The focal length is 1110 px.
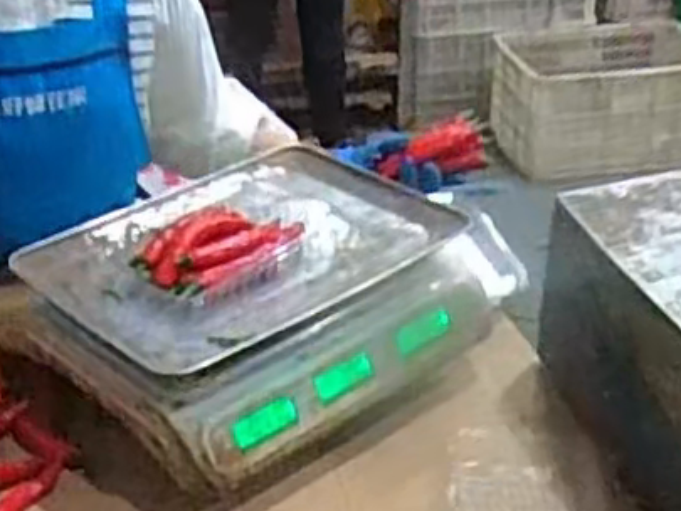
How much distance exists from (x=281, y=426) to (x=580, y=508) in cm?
22.7

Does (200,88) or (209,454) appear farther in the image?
(200,88)

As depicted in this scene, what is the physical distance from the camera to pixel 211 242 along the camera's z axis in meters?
0.902

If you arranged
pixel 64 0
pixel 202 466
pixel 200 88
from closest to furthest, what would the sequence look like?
pixel 202 466, pixel 64 0, pixel 200 88

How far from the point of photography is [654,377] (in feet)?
2.651

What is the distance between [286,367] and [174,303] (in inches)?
3.89

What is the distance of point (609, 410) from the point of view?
34.16 inches

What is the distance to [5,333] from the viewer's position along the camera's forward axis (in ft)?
3.069

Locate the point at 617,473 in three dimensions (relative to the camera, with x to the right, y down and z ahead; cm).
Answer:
(20.8, 16.3, 84.5)

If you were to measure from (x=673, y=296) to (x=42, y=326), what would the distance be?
1.615 ft

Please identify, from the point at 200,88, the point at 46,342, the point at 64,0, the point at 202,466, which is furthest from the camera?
the point at 200,88

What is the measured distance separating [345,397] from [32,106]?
0.399 m

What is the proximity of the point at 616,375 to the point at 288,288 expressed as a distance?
26.0cm

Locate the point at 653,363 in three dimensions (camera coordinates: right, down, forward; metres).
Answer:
(0.222, 0.077, 0.806)

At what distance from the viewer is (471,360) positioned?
100.1cm

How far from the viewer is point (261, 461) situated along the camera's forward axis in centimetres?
82.0

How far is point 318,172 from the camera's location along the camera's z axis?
1.050 m

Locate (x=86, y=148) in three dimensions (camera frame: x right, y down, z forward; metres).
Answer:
(-0.250, -0.105, 1.089)

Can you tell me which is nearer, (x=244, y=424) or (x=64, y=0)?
(x=244, y=424)

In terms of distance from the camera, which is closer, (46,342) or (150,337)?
(150,337)

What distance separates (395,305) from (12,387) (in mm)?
347

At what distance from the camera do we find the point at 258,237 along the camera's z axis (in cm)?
92.1

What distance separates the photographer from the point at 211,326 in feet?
2.703
